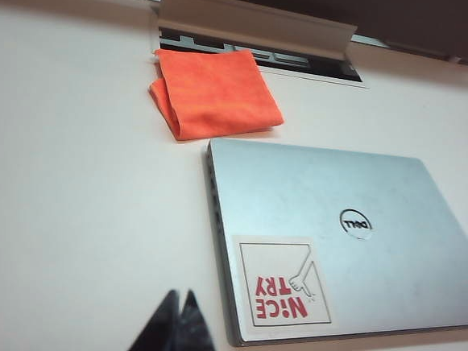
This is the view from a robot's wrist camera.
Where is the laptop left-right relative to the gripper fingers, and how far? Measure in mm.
right: 143

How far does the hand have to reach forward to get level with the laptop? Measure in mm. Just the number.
238

